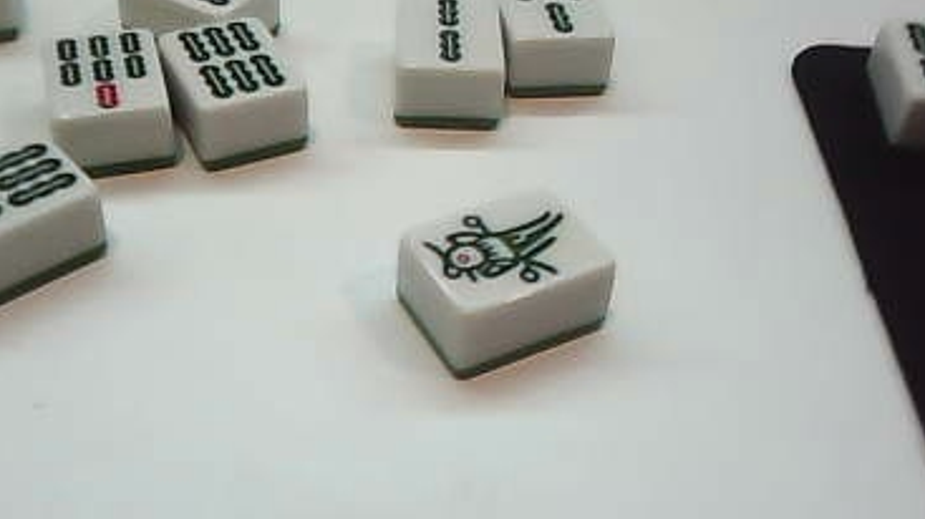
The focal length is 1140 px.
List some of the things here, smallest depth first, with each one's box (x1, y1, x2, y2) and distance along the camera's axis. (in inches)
1. white mahjong tile: [398, 194, 615, 378]; 10.4 in
2. white mahjong tile: [43, 30, 176, 176]; 12.5 in
3. white mahjong tile: [159, 18, 307, 169]; 12.7 in

